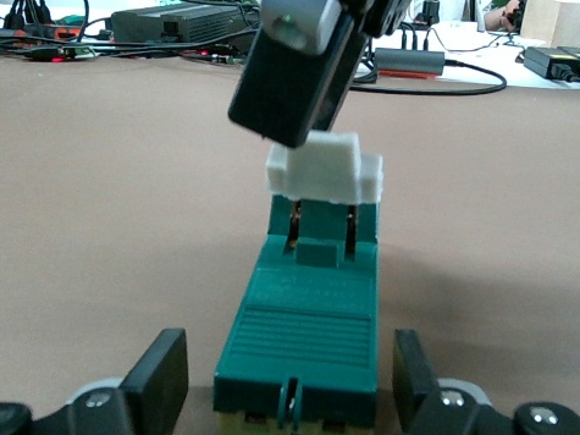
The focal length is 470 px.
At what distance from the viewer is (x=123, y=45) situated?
2.163 ft

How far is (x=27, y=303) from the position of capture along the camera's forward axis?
0.657ft

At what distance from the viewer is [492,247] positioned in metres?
0.235

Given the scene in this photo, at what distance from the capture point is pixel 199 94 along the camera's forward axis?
49.1 centimetres

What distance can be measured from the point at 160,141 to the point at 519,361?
0.295 m

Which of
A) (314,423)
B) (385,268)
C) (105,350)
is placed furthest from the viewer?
(385,268)

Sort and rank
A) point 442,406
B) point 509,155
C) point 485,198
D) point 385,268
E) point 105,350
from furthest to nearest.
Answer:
1. point 509,155
2. point 485,198
3. point 385,268
4. point 105,350
5. point 442,406

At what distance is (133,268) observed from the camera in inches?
8.74

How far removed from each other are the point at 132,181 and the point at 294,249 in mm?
167

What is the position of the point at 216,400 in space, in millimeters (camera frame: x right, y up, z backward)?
(-19, -49, -132)

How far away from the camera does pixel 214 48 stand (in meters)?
0.642

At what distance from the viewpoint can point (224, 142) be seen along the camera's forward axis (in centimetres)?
36.9

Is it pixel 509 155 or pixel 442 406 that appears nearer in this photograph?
pixel 442 406

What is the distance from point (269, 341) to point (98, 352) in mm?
74

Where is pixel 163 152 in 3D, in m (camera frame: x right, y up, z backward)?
(-0.092, 0.048, -0.350)

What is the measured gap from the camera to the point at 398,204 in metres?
0.277

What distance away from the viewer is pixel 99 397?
119 millimetres

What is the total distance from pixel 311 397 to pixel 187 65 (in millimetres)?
573

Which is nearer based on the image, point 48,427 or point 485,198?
point 48,427

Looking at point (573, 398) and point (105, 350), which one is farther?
point (105, 350)

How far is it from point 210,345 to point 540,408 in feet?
0.373

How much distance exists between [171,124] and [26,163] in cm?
11.7

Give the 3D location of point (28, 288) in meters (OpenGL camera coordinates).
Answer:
(-0.109, -0.030, -0.209)
